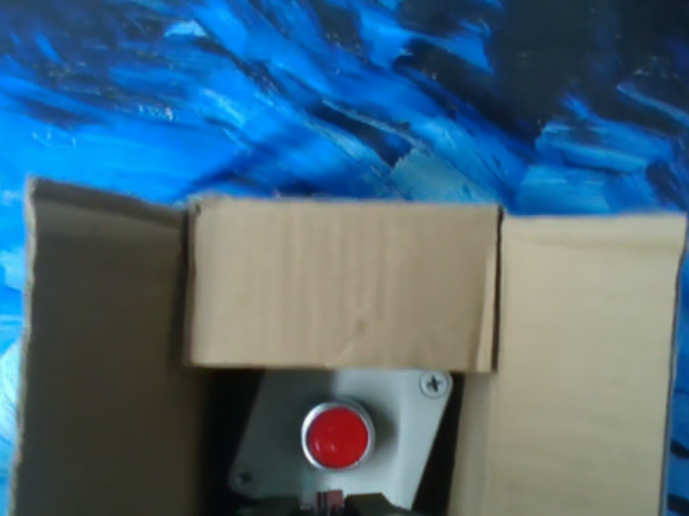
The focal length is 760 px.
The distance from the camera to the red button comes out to 29 centimeters.
